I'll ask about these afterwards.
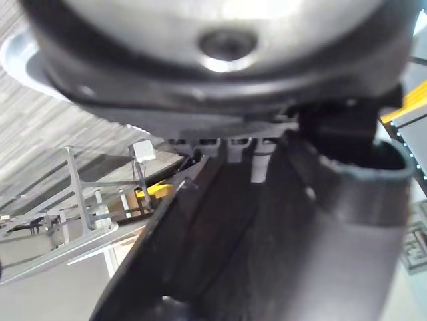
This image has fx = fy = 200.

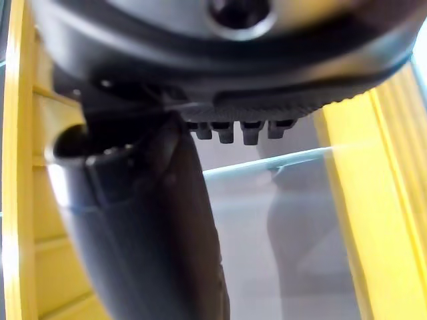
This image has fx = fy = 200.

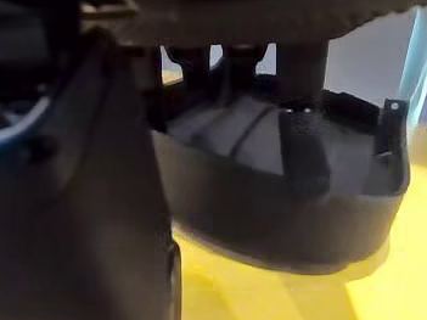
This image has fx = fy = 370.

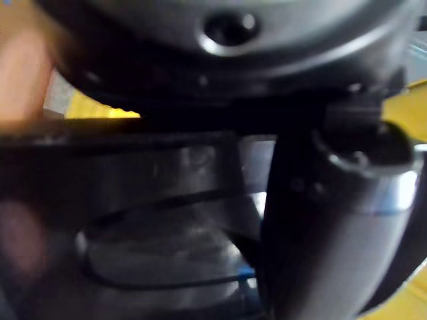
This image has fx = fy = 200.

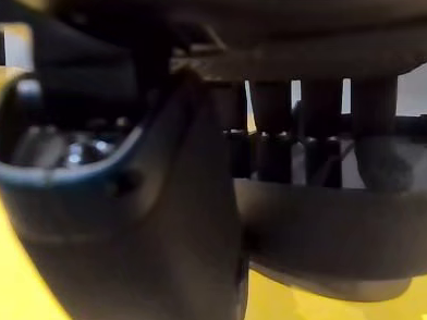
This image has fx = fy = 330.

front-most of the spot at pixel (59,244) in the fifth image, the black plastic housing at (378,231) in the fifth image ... The spot at pixel (59,244) in the fifth image.
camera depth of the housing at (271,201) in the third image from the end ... 129 millimetres.
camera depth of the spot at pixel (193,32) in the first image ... 41 millimetres.
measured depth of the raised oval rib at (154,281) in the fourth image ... 115 millimetres.
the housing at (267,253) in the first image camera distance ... 61 millimetres.
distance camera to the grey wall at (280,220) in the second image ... 174 millimetres.
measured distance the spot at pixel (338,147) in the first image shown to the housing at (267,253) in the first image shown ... 36 millimetres.
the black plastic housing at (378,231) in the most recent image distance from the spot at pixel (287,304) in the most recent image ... 56 millimetres.
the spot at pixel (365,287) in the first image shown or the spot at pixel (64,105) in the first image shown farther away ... The spot at pixel (64,105) in the first image shown.
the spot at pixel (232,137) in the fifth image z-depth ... 117 millimetres.
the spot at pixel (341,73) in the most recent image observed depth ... 73 millimetres.
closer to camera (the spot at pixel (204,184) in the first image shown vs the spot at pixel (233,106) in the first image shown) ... The spot at pixel (233,106) in the first image shown.
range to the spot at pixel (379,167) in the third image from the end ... 172 millimetres.
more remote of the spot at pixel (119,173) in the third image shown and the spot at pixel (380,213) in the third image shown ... The spot at pixel (380,213) in the third image shown.
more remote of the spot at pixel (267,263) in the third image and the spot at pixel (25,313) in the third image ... The spot at pixel (267,263) in the third image.
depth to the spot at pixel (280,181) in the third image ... 128 millimetres.
